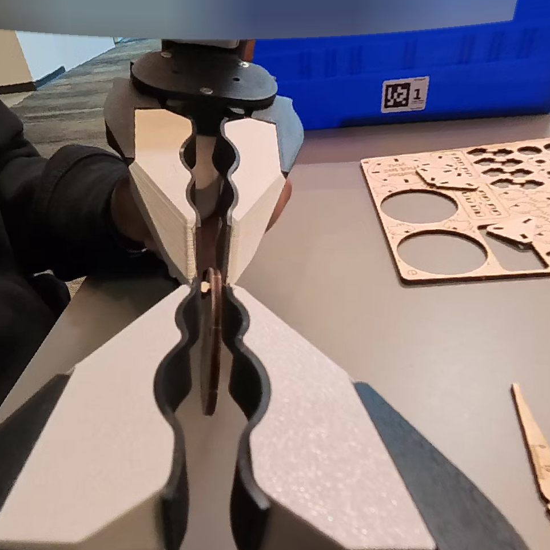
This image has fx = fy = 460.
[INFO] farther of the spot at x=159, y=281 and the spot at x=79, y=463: The spot at x=159, y=281
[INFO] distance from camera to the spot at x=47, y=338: 274 mm
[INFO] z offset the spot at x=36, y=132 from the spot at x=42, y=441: 2853 mm
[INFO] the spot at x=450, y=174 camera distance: 398 mm
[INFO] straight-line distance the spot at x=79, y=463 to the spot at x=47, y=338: 236 mm
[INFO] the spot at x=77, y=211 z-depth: 319 mm
